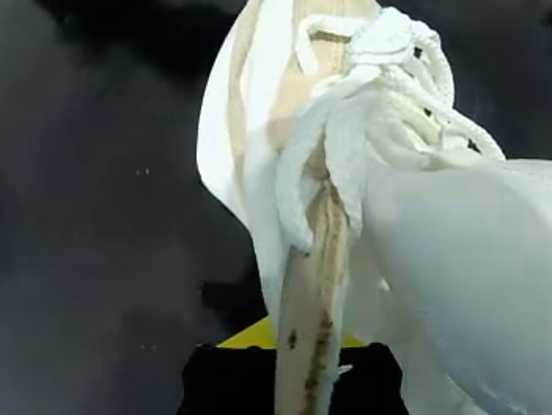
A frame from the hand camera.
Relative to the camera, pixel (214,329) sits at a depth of 22.2 centimetres.
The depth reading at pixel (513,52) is 21.6 centimetres.
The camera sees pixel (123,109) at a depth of 25.7 centimetres.
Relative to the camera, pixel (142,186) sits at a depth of 24.4 centimetres.
